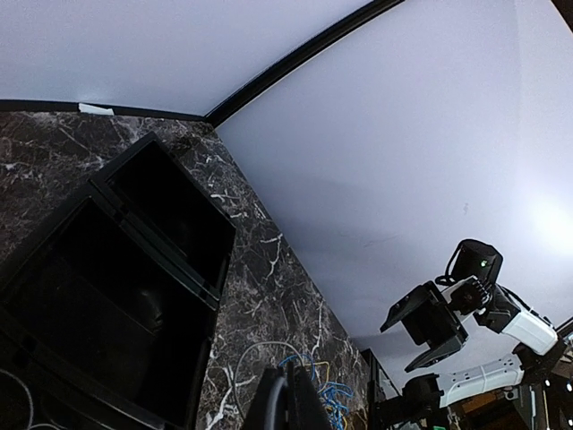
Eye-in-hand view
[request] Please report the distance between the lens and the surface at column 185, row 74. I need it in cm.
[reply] about 47.0 centimeters
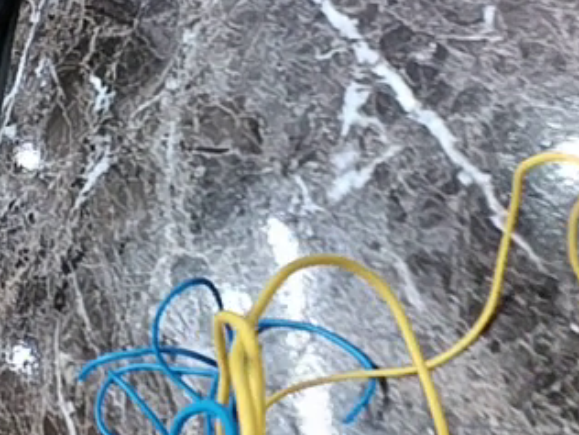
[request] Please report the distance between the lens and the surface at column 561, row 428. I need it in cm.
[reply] about 14.2 centimeters
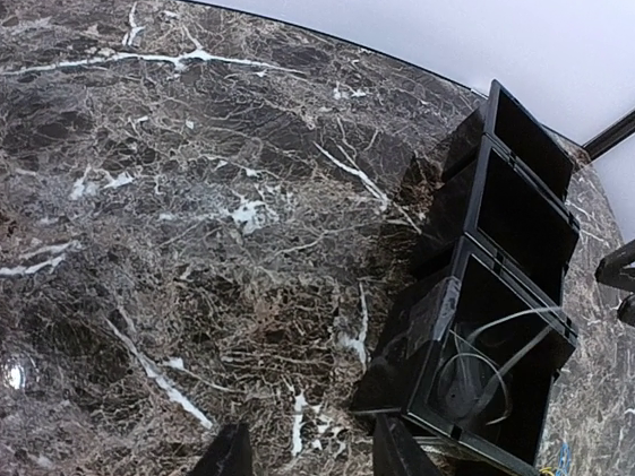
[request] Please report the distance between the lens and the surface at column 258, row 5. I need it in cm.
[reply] about 38.4 centimeters
